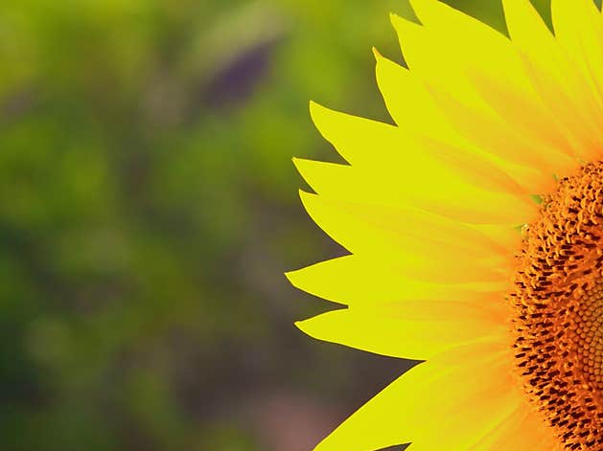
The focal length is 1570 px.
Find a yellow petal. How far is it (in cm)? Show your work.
Position in the image: (416, 193)
Opposite edges: (299, 172), (533, 214)
Span in pixels = sqrt((533 - 299)^2 + (214 - 172)^2) = 238 px
Physical span ≈ 6.9 cm
Distance from the camera = focal length * physical span / span in pixels = 1570 * 6.9 / 238 = 45.5 cm
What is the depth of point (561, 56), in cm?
42.0
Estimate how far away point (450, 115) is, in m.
0.440
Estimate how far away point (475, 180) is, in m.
0.456
